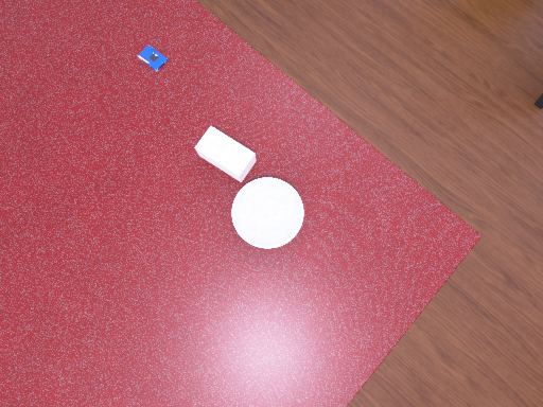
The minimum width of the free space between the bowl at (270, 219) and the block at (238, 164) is 1.7 centimetres.
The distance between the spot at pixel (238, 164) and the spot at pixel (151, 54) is 30.4 centimetres.
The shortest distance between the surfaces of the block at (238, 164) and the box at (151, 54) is 17.9 centimetres.
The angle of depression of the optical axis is 79°.
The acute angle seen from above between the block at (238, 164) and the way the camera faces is 57°.
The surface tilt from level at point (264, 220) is 1°.
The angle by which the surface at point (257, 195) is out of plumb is 53°.
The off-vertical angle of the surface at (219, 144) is 90°.
